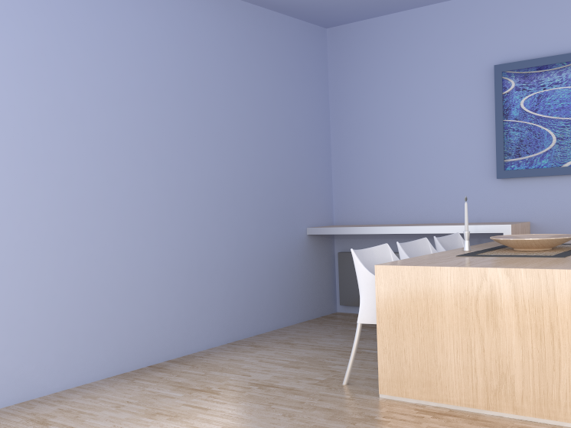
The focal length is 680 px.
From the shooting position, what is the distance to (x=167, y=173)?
4.76 m

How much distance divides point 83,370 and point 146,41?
2.22 meters

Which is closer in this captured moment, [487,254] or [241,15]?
[487,254]

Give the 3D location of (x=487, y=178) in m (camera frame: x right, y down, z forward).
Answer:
(1.65, -0.29, 5.63)

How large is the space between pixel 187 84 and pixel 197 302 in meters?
1.59

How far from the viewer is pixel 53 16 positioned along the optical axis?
13.3ft

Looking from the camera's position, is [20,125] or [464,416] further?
[20,125]

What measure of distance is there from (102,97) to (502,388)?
291cm

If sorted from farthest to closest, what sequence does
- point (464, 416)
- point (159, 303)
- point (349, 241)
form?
point (349, 241)
point (159, 303)
point (464, 416)

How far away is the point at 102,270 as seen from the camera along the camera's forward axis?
4.27 m

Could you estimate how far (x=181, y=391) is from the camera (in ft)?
12.7

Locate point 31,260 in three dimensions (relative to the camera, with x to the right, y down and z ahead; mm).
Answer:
(-1461, 266, 3861)

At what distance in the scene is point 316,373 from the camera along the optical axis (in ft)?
13.8

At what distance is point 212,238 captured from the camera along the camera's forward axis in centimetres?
511

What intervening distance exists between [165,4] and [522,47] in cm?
277

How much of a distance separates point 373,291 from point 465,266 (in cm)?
62

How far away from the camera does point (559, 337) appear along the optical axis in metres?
3.08

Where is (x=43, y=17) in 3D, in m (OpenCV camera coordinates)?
(-1.42, -1.15, 3.98)

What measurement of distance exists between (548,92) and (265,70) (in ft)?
7.30

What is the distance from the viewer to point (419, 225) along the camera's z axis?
5695 millimetres

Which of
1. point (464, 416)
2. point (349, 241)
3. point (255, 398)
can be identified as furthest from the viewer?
point (349, 241)

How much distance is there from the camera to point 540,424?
3.12m

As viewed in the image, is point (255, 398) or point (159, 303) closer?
point (255, 398)
